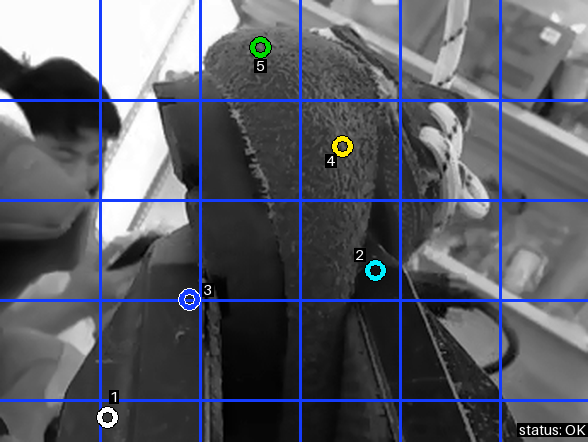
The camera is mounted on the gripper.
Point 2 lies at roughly 8.1 cm from the camera.
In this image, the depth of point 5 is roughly 8.8 cm.
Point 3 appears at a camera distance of 7.2 cm.
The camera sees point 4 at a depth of 7.8 cm.
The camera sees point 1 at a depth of 6.2 cm.
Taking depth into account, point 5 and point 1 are 5.1 cm apart.
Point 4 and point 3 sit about 2.5 cm from each other.
